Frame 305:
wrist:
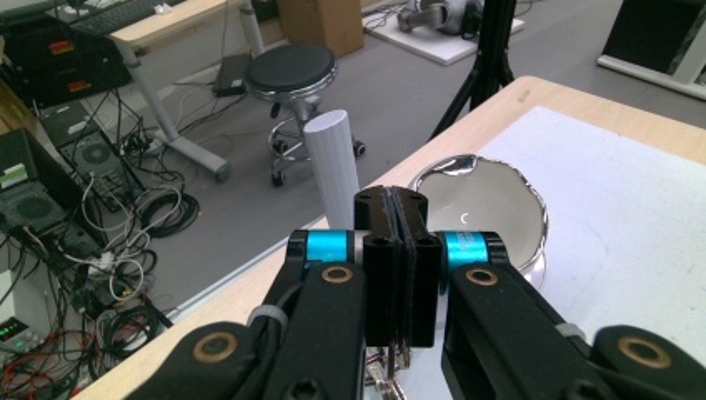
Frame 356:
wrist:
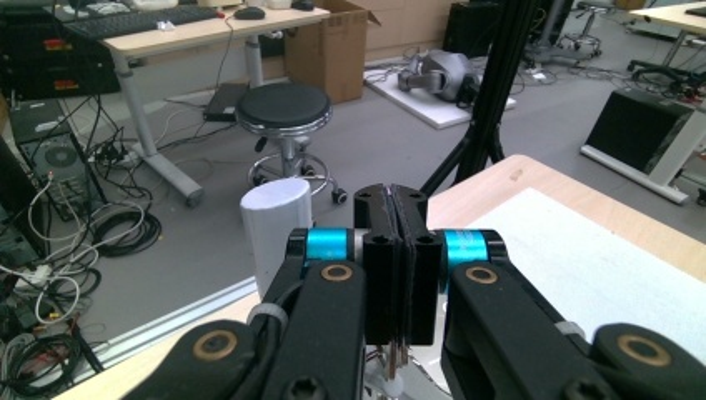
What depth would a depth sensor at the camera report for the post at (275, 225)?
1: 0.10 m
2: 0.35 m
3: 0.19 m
1

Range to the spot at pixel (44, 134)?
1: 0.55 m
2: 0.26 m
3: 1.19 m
3

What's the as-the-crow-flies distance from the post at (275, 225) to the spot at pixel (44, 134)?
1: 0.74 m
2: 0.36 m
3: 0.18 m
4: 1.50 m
4

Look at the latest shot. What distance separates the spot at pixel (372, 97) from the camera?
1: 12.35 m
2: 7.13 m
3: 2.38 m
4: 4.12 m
3

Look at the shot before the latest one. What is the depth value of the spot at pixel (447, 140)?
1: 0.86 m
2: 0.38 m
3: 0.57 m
3

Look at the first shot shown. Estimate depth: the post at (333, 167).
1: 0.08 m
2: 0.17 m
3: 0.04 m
2

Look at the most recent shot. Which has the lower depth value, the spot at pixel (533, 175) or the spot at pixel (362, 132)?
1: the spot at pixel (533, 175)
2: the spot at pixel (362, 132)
1

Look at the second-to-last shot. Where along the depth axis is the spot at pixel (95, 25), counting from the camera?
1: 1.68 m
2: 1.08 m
2

